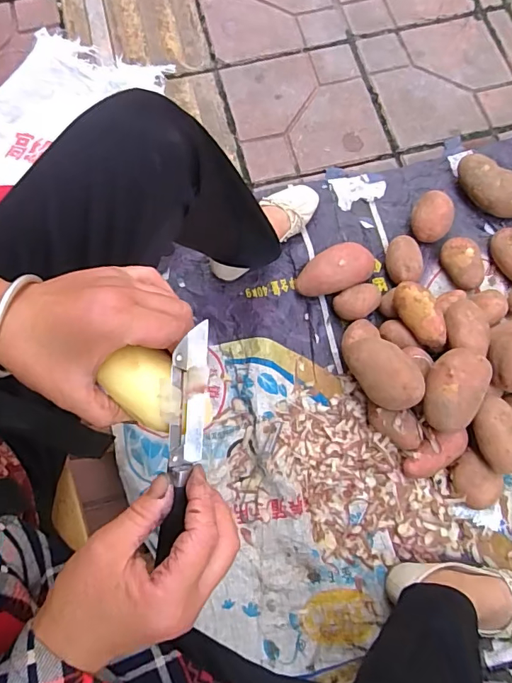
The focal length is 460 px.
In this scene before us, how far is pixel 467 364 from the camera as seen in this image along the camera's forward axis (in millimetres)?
659

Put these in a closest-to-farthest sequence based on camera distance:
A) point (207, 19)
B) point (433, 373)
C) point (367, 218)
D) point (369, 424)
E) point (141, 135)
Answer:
1. point (141, 135)
2. point (433, 373)
3. point (369, 424)
4. point (367, 218)
5. point (207, 19)

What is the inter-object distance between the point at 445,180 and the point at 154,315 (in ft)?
2.571

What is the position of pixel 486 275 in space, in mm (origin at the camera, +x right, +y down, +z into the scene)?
(420, -120, 823)

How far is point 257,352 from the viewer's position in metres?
0.778

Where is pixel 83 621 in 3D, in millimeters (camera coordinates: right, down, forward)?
(-96, 155, 256)

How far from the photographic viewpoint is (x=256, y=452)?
28.69 inches

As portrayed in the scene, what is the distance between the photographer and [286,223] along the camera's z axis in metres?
0.810

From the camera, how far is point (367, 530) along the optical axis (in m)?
0.707

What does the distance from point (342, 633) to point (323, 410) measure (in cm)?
32.4

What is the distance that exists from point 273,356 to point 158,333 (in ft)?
1.628

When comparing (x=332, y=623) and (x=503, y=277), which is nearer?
(x=332, y=623)

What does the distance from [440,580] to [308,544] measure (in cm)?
18.5

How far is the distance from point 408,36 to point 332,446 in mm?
882

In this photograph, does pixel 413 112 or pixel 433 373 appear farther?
pixel 413 112

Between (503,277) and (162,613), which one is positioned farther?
(503,277)

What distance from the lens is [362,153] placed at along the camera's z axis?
900mm

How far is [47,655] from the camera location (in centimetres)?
25.8

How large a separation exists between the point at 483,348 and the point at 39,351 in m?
0.638

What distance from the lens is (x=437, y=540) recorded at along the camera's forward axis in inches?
27.71

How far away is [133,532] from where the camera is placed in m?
0.273

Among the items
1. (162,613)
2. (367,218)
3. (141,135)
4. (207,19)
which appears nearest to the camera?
(162,613)

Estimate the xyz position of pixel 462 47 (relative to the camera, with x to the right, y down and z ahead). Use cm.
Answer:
(44.2, -62.9, 95.8)
